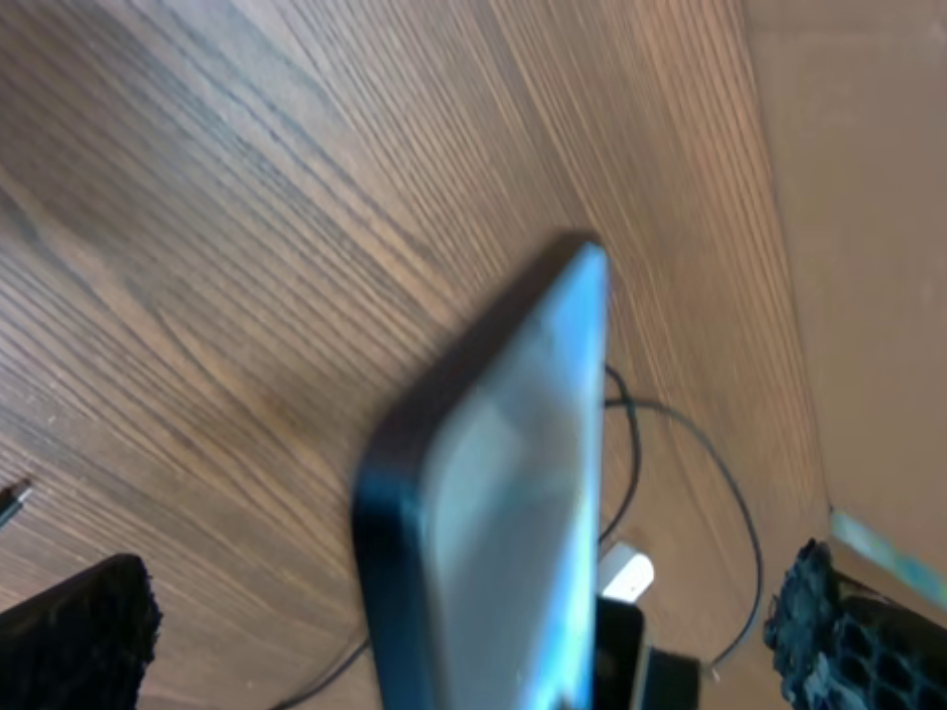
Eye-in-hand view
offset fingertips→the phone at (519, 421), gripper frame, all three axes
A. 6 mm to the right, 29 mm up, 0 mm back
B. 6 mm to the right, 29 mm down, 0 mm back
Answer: A
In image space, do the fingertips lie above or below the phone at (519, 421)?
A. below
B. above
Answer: A
